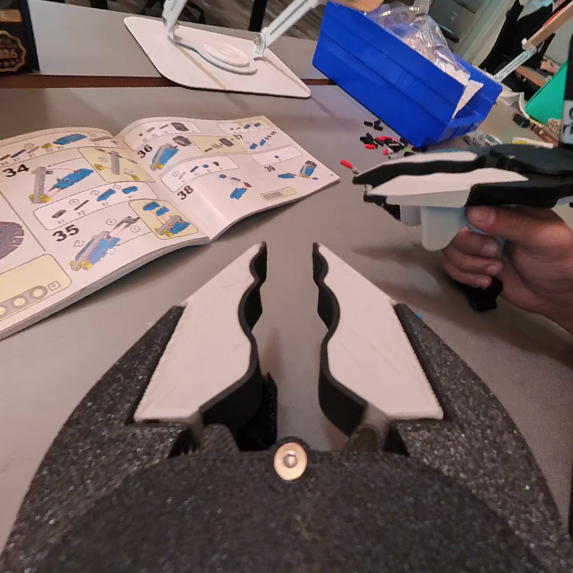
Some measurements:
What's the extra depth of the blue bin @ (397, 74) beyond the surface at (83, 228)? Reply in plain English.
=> Close to 25.0 cm.
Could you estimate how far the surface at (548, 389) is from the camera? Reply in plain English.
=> Maybe 25.0 cm.
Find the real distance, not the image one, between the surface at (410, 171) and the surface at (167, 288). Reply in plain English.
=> About 19.7 cm, straight-line.
